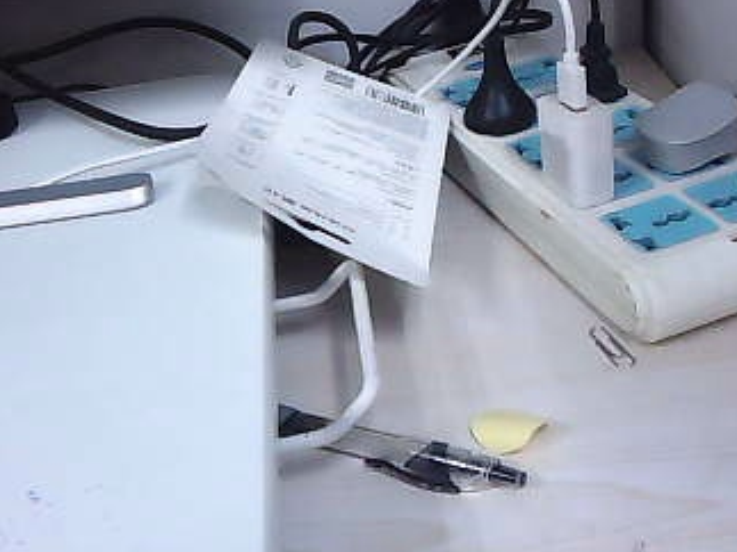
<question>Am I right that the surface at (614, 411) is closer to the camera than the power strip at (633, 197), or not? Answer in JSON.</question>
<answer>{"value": true}</answer>
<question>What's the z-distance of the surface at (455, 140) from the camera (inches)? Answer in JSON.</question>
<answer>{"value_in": 20.0}</answer>
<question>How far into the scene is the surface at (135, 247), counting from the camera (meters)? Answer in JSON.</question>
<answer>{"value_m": 0.404}</answer>
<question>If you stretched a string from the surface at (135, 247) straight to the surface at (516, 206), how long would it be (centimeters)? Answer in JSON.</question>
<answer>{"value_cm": 16.9}</answer>
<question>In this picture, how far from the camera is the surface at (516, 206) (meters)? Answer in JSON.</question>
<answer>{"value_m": 0.463}</answer>
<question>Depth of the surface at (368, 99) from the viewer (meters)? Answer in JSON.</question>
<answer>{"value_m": 0.497}</answer>
